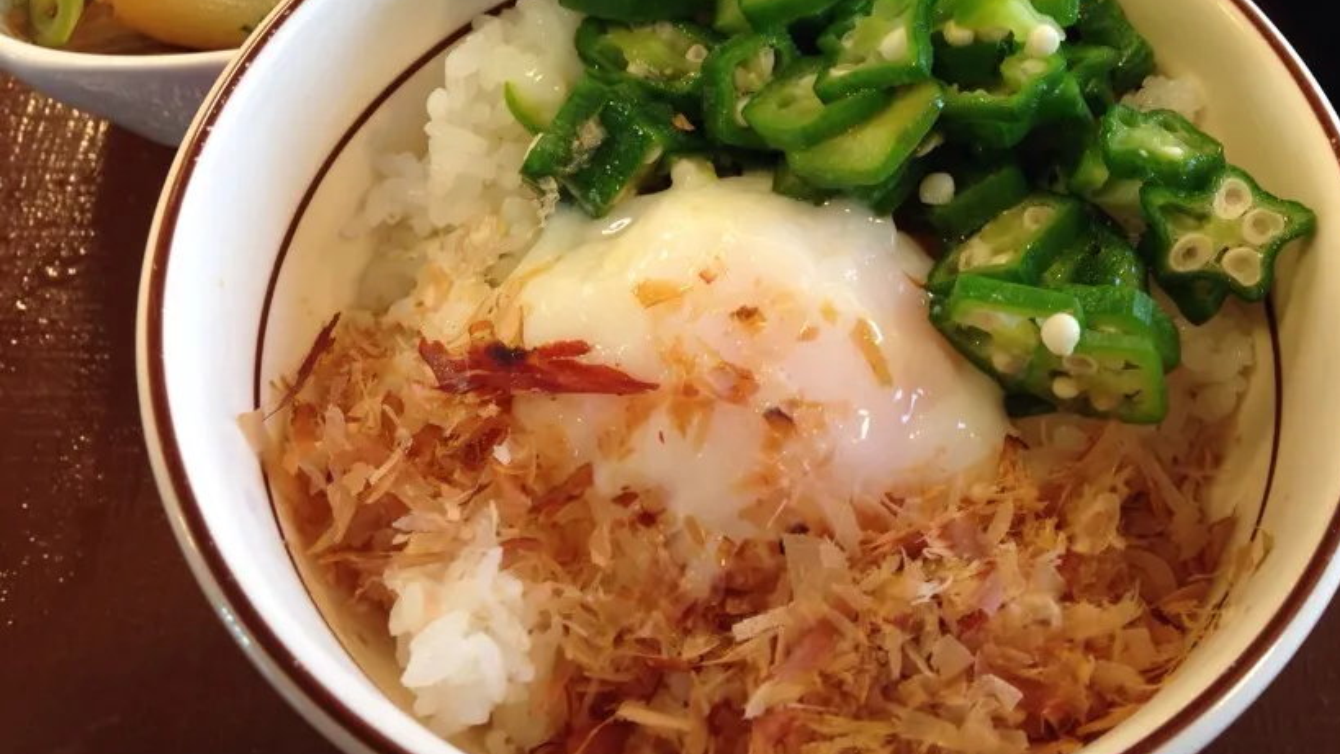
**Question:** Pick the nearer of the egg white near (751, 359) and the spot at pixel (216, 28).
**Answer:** The egg white near (751, 359) is the nearer one.

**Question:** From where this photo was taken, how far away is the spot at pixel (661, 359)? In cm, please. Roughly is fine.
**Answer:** 23 centimeters.

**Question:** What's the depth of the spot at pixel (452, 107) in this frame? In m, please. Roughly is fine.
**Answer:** 0.24 meters or so.

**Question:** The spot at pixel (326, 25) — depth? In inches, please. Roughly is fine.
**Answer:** Around 9 inches.

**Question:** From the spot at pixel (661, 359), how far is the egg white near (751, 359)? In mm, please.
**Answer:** About 11 millimeters, straight-line.

